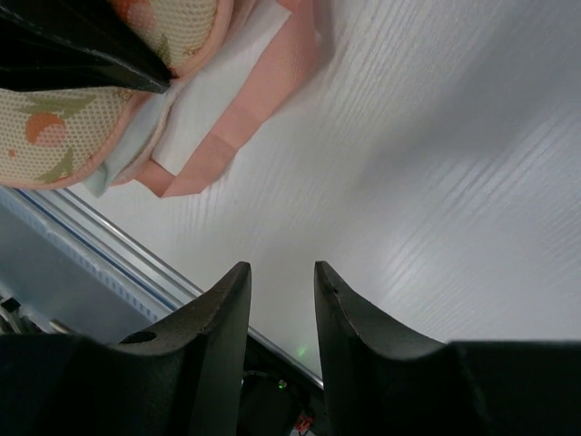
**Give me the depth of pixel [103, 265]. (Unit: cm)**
40.9

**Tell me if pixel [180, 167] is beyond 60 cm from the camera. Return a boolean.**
false

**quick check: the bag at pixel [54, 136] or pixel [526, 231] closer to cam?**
pixel [526, 231]

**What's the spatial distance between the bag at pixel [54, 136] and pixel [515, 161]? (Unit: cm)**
22.5

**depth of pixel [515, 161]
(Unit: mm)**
145

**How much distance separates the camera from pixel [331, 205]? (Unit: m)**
0.205

